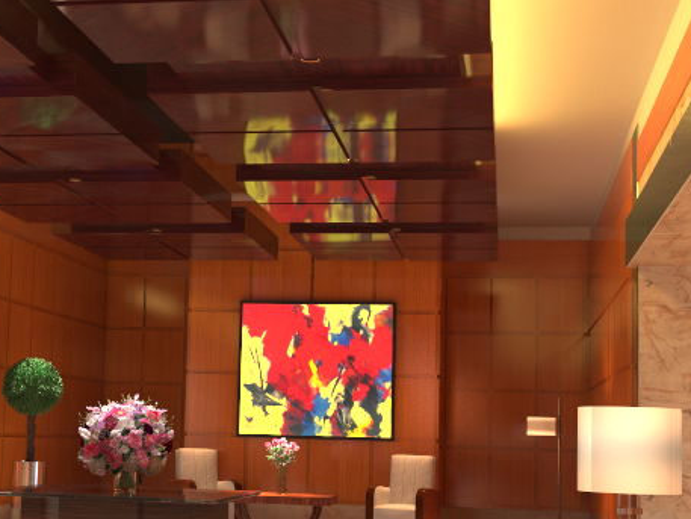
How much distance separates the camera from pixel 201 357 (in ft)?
56.3

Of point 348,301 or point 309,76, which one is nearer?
point 309,76

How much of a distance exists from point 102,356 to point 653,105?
10.8m

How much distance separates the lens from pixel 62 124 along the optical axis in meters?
9.34

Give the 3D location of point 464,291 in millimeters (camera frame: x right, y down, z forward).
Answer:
(1674, 452, 19077)

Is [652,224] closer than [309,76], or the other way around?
[309,76]

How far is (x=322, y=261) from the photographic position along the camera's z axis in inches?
675

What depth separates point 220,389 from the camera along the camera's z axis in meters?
17.1

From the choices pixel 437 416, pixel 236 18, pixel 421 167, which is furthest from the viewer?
pixel 437 416

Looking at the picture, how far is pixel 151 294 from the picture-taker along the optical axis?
64.3ft

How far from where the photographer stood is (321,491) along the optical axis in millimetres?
16764

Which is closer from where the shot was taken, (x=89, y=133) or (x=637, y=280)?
(x=89, y=133)

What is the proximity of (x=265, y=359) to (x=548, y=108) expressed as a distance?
6027mm

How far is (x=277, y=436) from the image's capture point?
663 inches

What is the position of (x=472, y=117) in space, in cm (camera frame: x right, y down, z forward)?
(83, -94, 899)

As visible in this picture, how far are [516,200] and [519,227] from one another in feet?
7.02

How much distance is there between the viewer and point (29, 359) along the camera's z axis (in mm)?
14896

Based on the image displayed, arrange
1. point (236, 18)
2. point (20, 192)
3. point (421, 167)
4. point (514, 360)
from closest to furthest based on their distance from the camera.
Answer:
point (236, 18) → point (421, 167) → point (20, 192) → point (514, 360)

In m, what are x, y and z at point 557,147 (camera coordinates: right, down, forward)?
(2.16, -1.15, 14.01)

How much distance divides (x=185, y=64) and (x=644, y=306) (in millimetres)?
5489

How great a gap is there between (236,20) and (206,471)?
10281 millimetres

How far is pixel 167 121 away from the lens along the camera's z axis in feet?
42.7

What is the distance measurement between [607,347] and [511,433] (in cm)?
405
